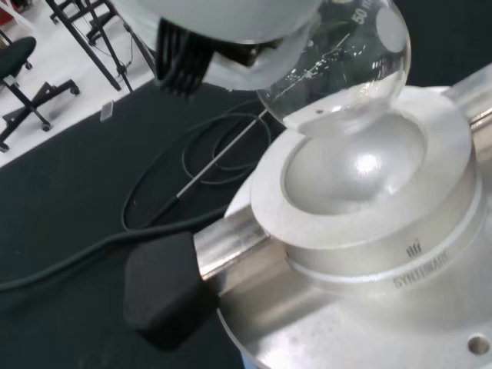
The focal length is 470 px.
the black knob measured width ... 3.1 cm.
